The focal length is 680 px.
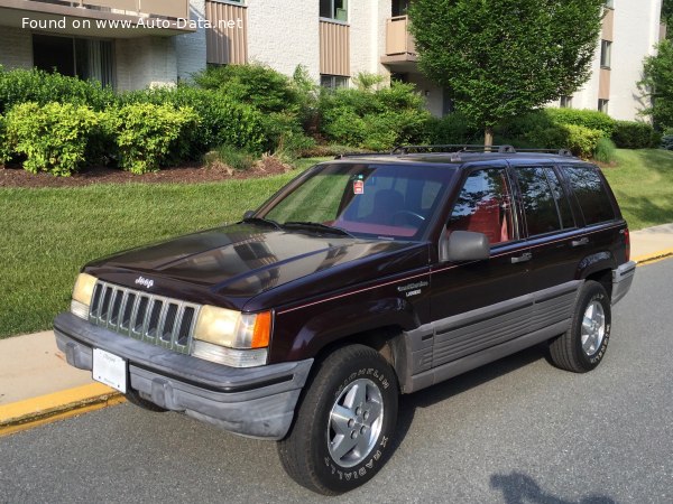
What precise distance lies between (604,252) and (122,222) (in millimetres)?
6227

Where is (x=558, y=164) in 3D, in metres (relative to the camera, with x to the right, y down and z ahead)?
(1.79, -0.71, 5.49)

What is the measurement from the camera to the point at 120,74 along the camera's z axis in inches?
640

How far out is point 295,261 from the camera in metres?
3.76

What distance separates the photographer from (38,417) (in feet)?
14.7

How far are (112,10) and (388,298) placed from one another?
13.1m

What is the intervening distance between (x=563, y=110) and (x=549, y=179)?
22.8 m

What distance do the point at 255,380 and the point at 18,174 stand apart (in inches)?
331

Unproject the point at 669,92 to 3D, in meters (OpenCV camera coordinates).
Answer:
(14.64, -7.03, 29.89)

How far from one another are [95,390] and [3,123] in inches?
271

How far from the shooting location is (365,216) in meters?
4.55

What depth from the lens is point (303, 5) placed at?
19.7 metres

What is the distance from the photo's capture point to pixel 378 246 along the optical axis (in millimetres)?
4039

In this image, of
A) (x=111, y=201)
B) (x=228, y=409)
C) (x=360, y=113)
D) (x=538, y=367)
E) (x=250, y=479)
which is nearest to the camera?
(x=228, y=409)

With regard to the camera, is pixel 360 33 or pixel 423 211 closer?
pixel 423 211

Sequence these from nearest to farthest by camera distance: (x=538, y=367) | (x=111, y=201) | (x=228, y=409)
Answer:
(x=228, y=409), (x=538, y=367), (x=111, y=201)

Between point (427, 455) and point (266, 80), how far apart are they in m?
13.2

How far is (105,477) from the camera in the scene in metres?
3.75

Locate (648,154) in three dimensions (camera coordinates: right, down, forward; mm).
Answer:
(11893, -3737, 25859)

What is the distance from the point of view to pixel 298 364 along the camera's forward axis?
130 inches

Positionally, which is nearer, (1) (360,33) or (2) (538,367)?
(2) (538,367)

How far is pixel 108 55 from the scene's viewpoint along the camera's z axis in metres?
16.4

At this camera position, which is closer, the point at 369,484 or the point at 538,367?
the point at 369,484
